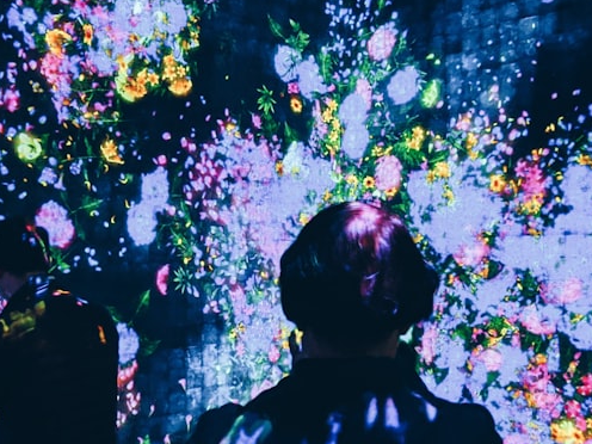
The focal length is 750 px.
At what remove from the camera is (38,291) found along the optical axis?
86.8 inches

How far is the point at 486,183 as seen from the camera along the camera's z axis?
13.5 feet

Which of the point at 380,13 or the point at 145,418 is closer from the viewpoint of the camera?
the point at 145,418

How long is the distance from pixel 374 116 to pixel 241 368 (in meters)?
1.74

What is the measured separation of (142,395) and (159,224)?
865 mm

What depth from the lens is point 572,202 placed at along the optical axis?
12.3ft

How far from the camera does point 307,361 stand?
3.36 feet

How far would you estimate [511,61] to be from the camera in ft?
13.4

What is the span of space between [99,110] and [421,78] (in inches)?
75.1

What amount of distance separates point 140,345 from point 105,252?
1.66 ft

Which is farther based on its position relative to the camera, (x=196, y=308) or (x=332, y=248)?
(x=196, y=308)

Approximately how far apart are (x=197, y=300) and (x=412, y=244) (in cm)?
298

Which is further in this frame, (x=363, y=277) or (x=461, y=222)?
(x=461, y=222)

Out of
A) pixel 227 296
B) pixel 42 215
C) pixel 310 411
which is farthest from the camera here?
pixel 227 296

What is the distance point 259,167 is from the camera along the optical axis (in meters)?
4.29

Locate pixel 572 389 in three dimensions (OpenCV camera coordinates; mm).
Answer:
(1349, 824, 3700)

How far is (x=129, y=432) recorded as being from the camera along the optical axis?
11.9 feet

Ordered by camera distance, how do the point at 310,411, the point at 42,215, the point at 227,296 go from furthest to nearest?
the point at 227,296
the point at 42,215
the point at 310,411

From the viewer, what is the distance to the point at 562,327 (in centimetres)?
376

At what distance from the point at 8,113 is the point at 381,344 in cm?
277

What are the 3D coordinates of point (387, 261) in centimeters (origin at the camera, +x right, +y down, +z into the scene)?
(12, 6, 103)

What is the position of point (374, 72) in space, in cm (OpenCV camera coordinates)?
(47, -91, 469)

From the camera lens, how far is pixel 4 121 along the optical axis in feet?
10.9
